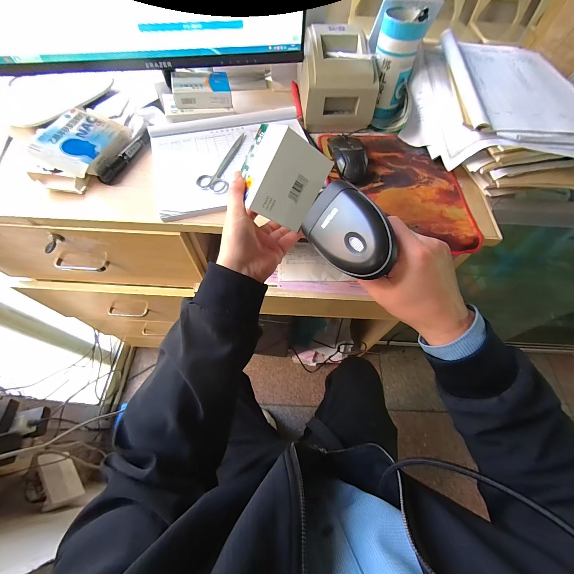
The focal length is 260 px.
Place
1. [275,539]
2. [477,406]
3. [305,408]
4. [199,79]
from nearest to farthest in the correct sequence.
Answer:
1. [275,539]
2. [477,406]
3. [199,79]
4. [305,408]

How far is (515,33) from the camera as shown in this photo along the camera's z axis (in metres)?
1.832

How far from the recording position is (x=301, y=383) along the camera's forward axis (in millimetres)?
1069

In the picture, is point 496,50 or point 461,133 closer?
point 461,133

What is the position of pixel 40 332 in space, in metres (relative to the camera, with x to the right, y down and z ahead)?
(-0.661, 0.122, 0.706)

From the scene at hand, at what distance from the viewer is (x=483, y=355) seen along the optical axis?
264 mm

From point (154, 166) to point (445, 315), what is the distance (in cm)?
48.7

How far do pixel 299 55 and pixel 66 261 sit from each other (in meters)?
0.598

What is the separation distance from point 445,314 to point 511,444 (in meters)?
0.145

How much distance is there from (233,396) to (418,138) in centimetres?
55.8

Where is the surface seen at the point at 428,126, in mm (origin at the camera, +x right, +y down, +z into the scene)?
(261, -296, 488)

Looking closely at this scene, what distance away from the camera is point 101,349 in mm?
861

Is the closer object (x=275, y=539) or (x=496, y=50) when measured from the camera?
(x=275, y=539)

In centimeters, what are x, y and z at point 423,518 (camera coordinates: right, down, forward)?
(11.8, 20.0, 22.7)

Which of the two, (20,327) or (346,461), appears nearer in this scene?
(346,461)

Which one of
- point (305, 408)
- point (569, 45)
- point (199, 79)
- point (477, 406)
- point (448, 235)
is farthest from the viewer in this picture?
point (305, 408)

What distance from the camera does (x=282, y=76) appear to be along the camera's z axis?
0.628 meters

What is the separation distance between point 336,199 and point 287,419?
3.138 ft

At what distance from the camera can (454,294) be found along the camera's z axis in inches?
10.19

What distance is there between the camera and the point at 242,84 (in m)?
0.605

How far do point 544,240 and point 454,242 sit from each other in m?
0.868

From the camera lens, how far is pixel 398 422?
1.037 metres

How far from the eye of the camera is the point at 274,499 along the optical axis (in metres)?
0.211
